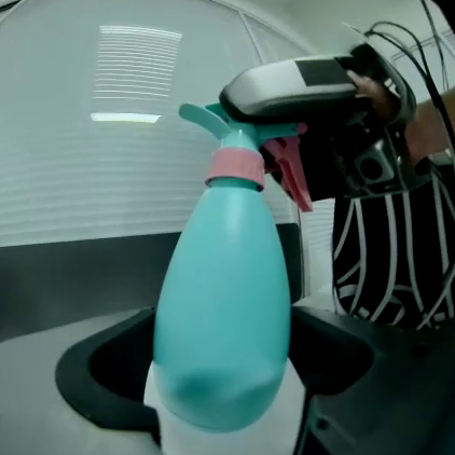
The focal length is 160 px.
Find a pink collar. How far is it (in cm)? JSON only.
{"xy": [233, 167], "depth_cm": 8.5}
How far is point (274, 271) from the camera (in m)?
0.079
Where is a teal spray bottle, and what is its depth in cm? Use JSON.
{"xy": [225, 309], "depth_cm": 6.8}
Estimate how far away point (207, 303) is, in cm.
6.9
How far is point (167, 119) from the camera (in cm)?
35.8
